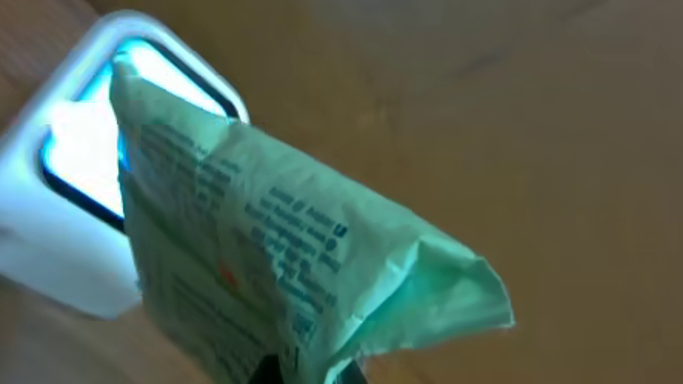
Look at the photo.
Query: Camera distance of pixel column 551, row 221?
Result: about 332 mm
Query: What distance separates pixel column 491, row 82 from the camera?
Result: about 283 mm
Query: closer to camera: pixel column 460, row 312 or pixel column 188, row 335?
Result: pixel column 460, row 312
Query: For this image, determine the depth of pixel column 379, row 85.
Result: about 307 mm
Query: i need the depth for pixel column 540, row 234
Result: about 342 mm
